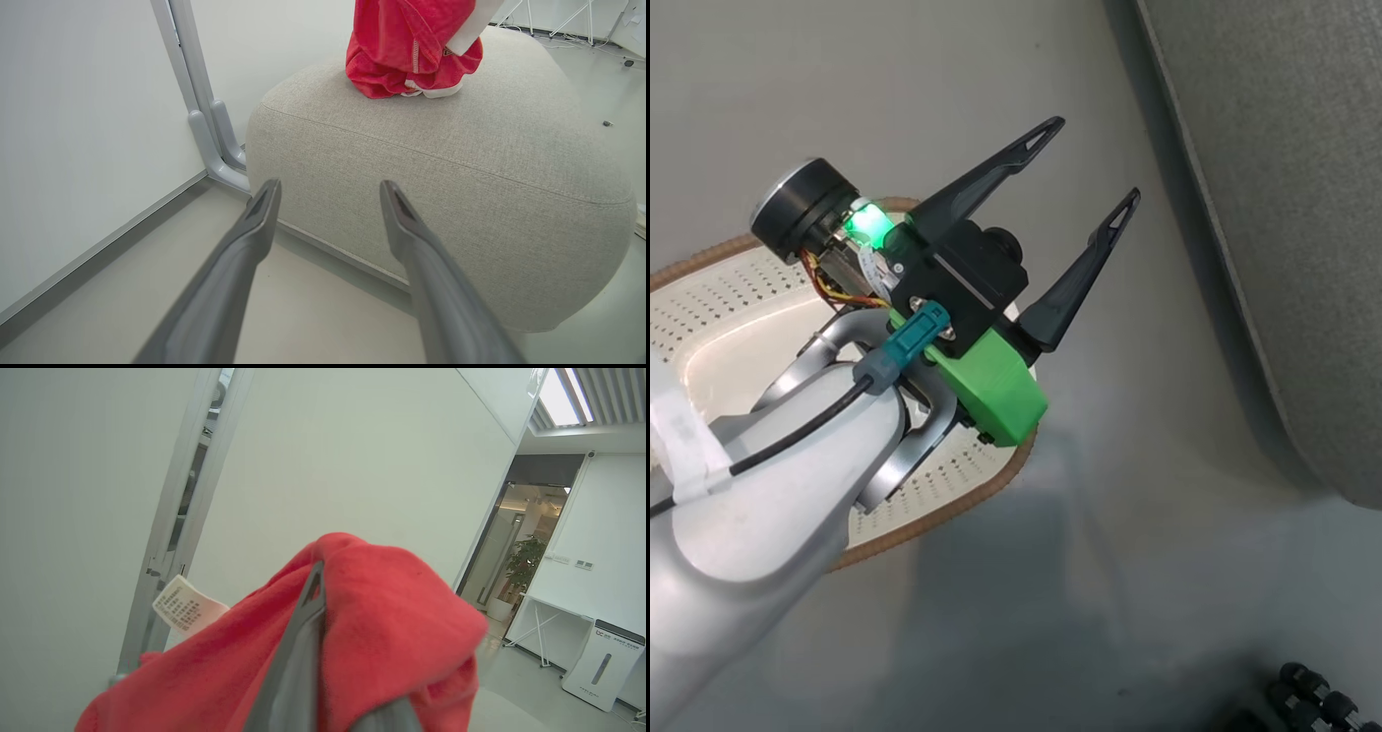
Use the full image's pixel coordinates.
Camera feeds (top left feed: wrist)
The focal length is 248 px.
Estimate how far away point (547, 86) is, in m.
0.394
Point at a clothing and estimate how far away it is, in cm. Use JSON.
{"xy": [403, 51], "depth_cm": 29.2}
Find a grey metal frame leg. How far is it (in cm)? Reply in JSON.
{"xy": [217, 141], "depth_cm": 65.6}
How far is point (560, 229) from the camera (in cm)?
25.1
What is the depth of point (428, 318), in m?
0.062
